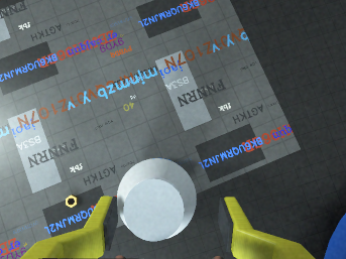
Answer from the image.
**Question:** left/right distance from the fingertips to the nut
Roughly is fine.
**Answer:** left 91 millimetres

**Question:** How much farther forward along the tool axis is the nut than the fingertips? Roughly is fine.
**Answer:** 68 millimetres

